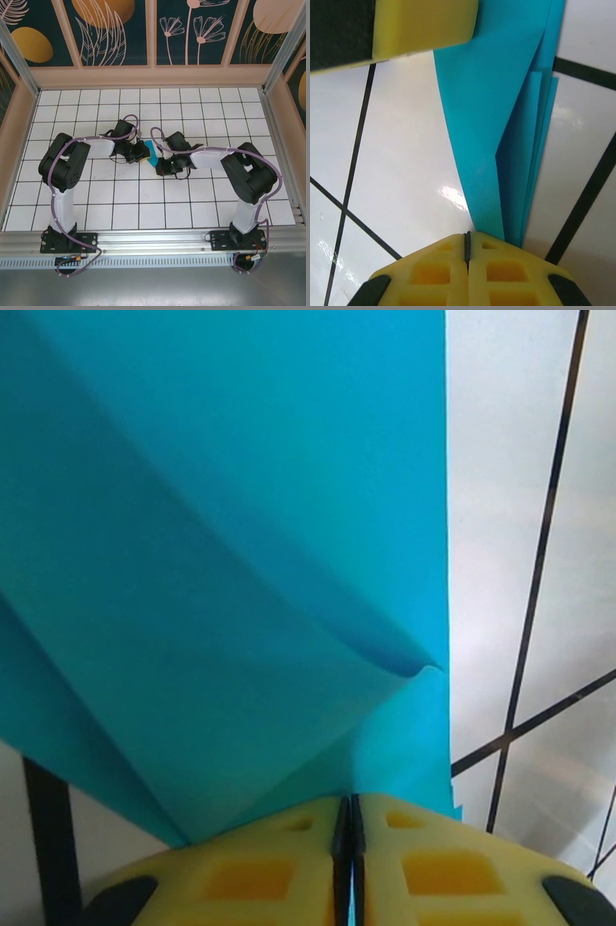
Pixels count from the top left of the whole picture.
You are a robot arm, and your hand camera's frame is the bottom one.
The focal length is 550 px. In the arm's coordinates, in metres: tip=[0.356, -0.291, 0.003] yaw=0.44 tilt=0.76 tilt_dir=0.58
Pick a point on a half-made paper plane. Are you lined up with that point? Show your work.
Half-made paper plane: pixel (245, 533)
Spot straight below the gripper: (343, 813)
Gap right in the image: about -0.017 m
Gap up in the image: about 0.052 m
Image right, in the arm's axes = (cos(yaw), sin(yaw)) = (cos(0.44), sin(0.44)) = (0.905, 0.426)
Image up, in the arm's axes = (-sin(yaw), cos(yaw)) = (-0.426, 0.905)
Move = gap right * image right + gap up * image up = -0.017 * (0.905, 0.426) + 0.052 * (-0.426, 0.905) = (-0.038, 0.040) m
Target = tip + move = (0.356, -0.291) + (-0.038, 0.040) = (0.318, -0.251) m
Length of the move = sqrt((-0.038)^2 + 0.040^2) = 0.055 m
Lined up (within 0.02 m)? 0.055 >= 0.02, so no
